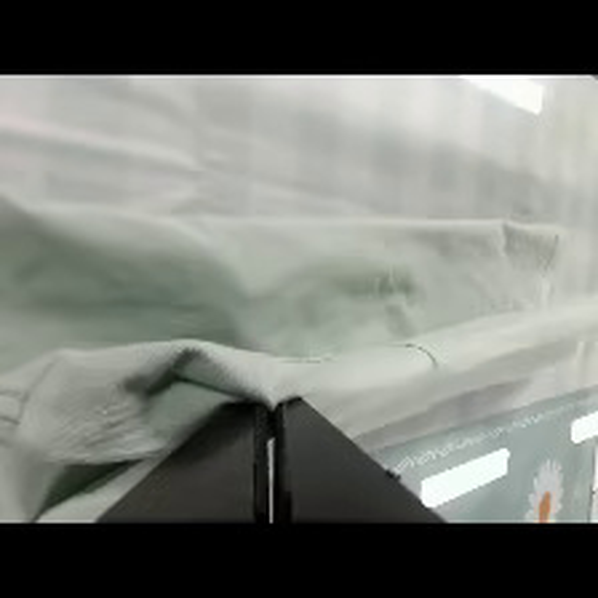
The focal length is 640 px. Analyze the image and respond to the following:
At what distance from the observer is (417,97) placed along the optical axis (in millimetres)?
473

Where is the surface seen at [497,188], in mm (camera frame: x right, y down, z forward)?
(198, -110, 579)

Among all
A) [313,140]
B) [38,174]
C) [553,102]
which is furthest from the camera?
[553,102]

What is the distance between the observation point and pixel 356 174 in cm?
42.6

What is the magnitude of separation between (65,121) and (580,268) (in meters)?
0.653

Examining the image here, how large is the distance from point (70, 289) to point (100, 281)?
1.4 centimetres

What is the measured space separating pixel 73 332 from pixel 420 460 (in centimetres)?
32.8

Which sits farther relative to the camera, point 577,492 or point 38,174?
point 577,492

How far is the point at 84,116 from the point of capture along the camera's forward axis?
28.1 centimetres

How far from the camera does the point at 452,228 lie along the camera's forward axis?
1.698ft

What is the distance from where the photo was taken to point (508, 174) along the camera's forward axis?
1.945ft

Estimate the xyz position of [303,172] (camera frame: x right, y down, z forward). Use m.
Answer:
(0.015, -0.083, 0.387)

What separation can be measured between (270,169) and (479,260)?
10.17 inches

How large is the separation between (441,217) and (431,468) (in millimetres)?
205

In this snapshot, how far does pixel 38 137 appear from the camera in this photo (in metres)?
0.267

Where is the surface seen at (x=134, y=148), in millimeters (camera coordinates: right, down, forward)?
(-68, -76, 301)

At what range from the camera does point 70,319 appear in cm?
28.2

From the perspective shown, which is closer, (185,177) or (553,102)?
(185,177)

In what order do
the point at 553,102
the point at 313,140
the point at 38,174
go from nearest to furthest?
the point at 38,174 < the point at 313,140 < the point at 553,102

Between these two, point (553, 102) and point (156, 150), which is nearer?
point (156, 150)

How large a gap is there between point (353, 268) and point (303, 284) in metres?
0.052

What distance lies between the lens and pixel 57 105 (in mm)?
271

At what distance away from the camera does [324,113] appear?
39.8 centimetres
